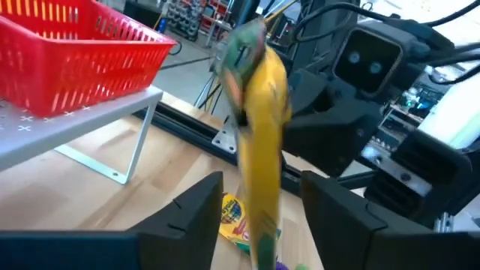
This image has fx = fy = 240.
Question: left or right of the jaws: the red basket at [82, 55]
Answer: Left

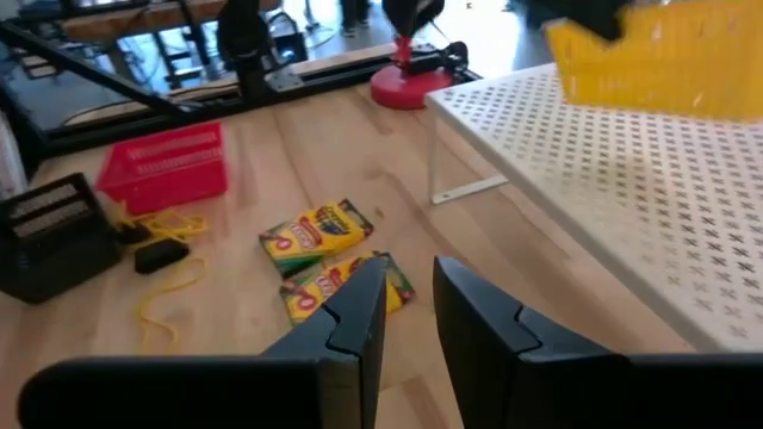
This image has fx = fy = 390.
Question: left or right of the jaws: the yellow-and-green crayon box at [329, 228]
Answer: Left

